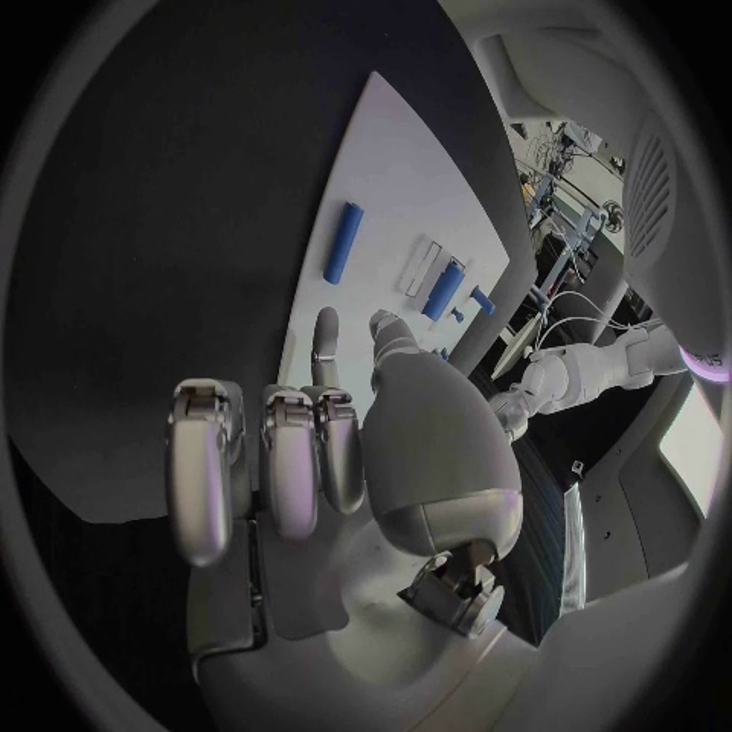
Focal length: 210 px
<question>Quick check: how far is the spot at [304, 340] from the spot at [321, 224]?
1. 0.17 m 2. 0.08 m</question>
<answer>2. 0.08 m</answer>
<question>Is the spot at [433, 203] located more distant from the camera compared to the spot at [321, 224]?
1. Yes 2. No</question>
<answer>1. Yes</answer>
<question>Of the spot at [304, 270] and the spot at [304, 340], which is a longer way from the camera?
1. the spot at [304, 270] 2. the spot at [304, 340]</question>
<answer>2. the spot at [304, 340]</answer>
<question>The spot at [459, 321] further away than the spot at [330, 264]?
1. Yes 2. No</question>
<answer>1. Yes</answer>
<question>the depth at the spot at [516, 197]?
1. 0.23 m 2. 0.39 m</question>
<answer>1. 0.23 m</answer>
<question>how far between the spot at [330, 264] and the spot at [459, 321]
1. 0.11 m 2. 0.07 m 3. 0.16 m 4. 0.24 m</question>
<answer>4. 0.24 m</answer>
